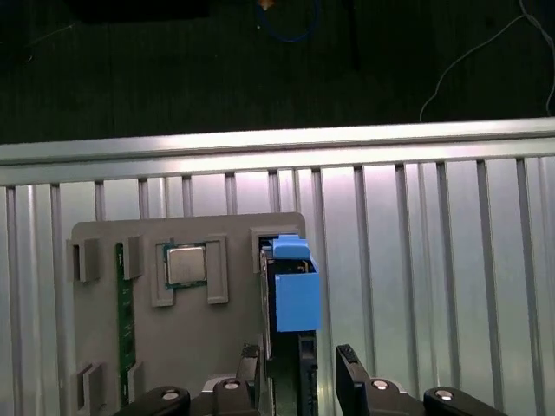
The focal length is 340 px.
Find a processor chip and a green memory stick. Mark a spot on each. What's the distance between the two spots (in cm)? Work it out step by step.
Processor chip: pixel (184, 265), depth ~ 29.3 cm
Green memory stick: pixel (127, 330), depth ~ 28.6 cm
Gap across the image ~ 7.1 cm
Depth gap = 29.3 - 28.6 = 0.7 cm
Straight-line distance = sqrt(gap across the image**2 + depth gap**2) = sqrt(7.1**2 + 0.7**2) = 7.1 cm
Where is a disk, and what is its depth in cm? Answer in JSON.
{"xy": [290, 290], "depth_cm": 15.6}
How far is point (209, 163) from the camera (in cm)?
31.3
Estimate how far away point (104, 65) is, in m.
1.097
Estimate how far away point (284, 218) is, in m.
0.308
